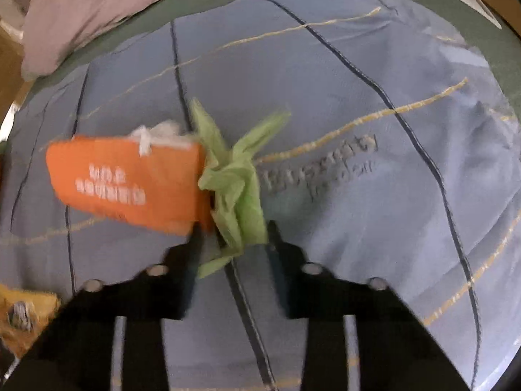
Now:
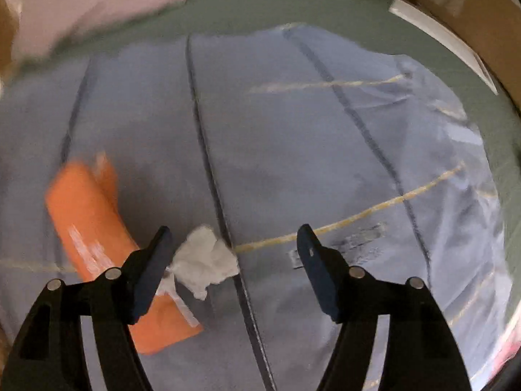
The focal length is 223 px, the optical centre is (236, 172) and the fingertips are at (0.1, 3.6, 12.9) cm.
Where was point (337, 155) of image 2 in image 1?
[312, 80]
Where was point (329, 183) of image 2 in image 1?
[305, 105]
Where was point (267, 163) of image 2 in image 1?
[242, 100]
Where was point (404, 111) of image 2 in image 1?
[385, 35]
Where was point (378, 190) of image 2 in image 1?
[361, 106]
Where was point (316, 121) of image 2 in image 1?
[290, 56]
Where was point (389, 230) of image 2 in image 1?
[380, 143]
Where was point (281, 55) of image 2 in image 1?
[256, 13]
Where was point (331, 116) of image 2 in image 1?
[305, 50]
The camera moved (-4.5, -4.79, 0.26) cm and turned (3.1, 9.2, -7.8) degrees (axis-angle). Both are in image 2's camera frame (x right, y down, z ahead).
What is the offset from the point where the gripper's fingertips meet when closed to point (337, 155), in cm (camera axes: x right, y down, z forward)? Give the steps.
In image 1: (312, 80)
Lens distortion: significant, but it mostly cancels in the depth
Corrected for the turn = (312, 80) rotated by (-3.1, -9.2, 7.8) degrees = (283, 105)
Disparity in x = 283 - 337 = -54 px
Pixels from centre = 283 - 236 = 47 px
Depth = (focal length × move right - pixels from centre × move ahead) / disparity = (223 × (-4.5) - 47 × 0.26) / (-54) = (-1003.5 - 12.22) / (-54) = -1015.72 / (-54) = 18.8 cm
Right of the camera ≈ 9.2 cm
Down from the camera ≈ -1.5 cm
From the fingertips = (right, down, depth) - fingertips = (9.2, -1.5, 18.8) - (0.1, 3.6, 12.9) = (9.1, -5.1, 5.9) cm
Would closing now pinch that exact spot? no
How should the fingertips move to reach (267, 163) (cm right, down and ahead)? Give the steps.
In image 1: (242, 100)
Lens distortion: small
Corrected for the turn = (242, 100) rotated by (-3.1, -9.2, 7.8) degrees = (215, 112)
Disparity in x = 215 - 267 = -52 px
Pixels from centre = 215 - 236 = -21 px
Depth = (focal length × move right - pixels from centre × move ahead) / disparity = (223 × (-4.5) - (-21) × 0.26) / (-52) = (-1003.5 - (-5.46)) / (-52) = -998.04 / (-52) = 19.2 cm
Right of the camera = (x - centre x) × depth / focal length = (267 - 236) × 19.2 / 223 = 2.7 cm
Down from the camera = (y - centre y) × depth / focal length = (163 - 172) × 19.2 / 223 = -0.8 cm
From the fingertips = (right, down, depth) - fingertips = (2.7, -0.8, 19.2) - (0.1, 3.6, 12.9) = (2.6, -4.4, 6.3) cm
Would closing now pinch that exact spot? no
